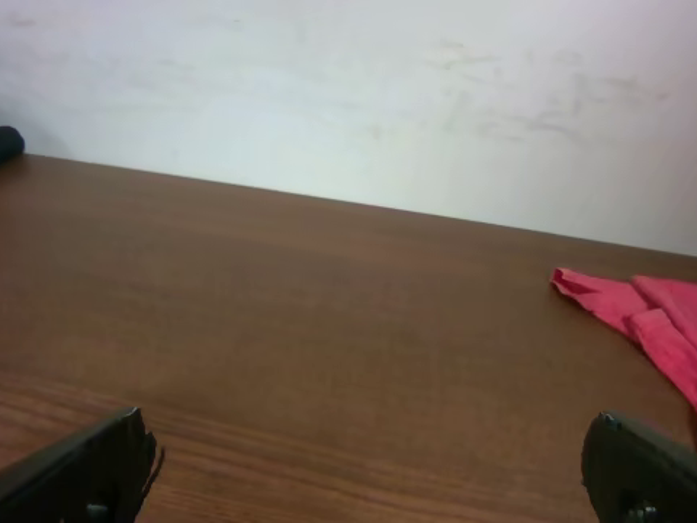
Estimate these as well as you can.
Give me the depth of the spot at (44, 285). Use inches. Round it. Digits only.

16

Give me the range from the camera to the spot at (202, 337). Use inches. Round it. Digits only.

15

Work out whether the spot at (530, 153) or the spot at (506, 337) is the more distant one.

spot at (530, 153)

